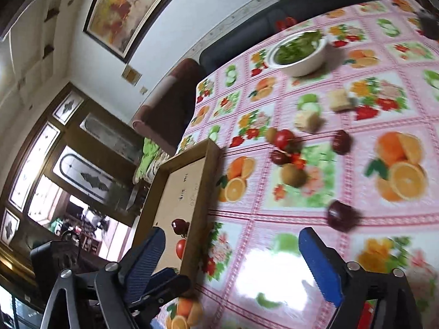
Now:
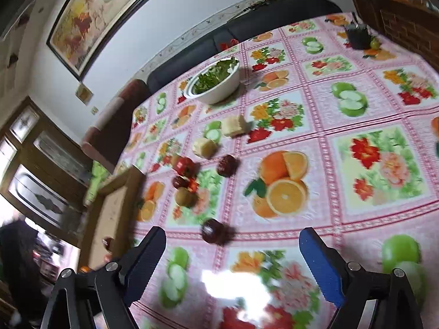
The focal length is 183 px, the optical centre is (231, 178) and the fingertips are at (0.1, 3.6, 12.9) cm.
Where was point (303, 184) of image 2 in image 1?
[421, 169]
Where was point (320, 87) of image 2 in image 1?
[412, 72]
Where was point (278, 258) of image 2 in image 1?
[405, 245]
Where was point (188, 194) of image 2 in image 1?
[296, 171]
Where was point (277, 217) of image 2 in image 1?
[402, 202]
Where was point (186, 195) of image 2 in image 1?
[295, 173]
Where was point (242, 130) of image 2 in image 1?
[349, 105]
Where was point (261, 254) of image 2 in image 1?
[390, 241]
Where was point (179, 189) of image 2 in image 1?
[285, 165]
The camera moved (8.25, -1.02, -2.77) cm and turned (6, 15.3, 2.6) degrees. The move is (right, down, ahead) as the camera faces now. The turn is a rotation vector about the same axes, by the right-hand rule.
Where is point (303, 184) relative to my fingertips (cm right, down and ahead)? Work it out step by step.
Match in image 1: (421, 169)
Lens distortion: too large to triangulate
Depth by eye: about 18.3 cm
Right of the camera: about 7.7 cm
Down from the camera: about 0.6 cm
From the fingertips = (right, down, depth) - fingertips = (7.7, 0.6, 18.3) - (0.1, 3.6, 12.9) = (7.6, -3.0, 5.4) cm
Between the fingers? no
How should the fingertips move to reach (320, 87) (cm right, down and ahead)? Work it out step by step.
Match in image 1: (412, 72)
Lens distortion: too large to triangulate
Depth by eye: about 24.3 cm
Right of the camera: about 14.5 cm
Down from the camera: about -14.7 cm
From the fingertips = (right, down, depth) - fingertips = (14.5, -14.7, 24.3) - (0.1, 3.6, 12.9) = (14.4, -18.3, 11.4) cm
Between the fingers? no
